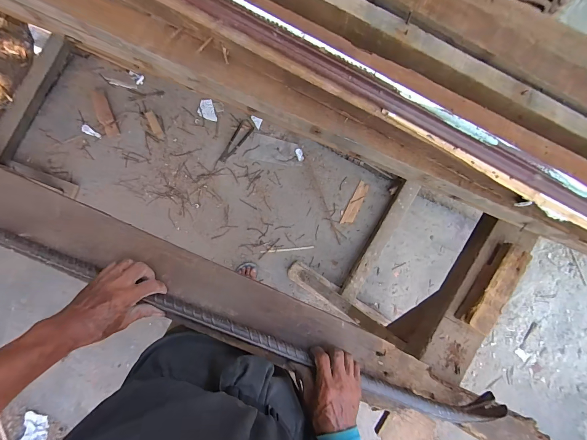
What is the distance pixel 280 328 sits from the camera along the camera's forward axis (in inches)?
19.93

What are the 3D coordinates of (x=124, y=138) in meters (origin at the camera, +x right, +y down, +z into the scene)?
(-0.761, -0.365, 1.287)

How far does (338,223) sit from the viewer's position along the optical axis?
1383mm

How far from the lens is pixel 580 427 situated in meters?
1.655

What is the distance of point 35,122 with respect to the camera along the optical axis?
1227 mm

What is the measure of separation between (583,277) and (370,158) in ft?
6.027

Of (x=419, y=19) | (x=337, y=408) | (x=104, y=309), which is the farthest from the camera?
(x=419, y=19)

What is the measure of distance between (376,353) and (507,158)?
1.277 ft

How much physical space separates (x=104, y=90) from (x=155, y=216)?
0.619 metres

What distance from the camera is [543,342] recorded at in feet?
5.076

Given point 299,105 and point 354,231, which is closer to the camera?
point 299,105

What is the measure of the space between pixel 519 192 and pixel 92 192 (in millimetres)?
1463

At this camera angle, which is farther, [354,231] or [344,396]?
[354,231]

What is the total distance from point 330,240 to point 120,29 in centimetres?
108.6

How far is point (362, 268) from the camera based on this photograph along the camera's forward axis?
1329 mm

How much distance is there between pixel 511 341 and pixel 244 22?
185.4 centimetres

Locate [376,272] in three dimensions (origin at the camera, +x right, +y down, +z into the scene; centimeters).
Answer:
(38.9, 25.1, 138.5)

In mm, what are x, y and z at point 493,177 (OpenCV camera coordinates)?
(314, -67, 466)

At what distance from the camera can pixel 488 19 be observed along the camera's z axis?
0.485 metres

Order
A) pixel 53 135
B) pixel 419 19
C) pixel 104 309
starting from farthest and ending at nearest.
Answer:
pixel 53 135, pixel 419 19, pixel 104 309

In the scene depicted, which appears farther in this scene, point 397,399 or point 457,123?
point 397,399

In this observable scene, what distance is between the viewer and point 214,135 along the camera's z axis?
133.6 centimetres

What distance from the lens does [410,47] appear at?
1.571 ft
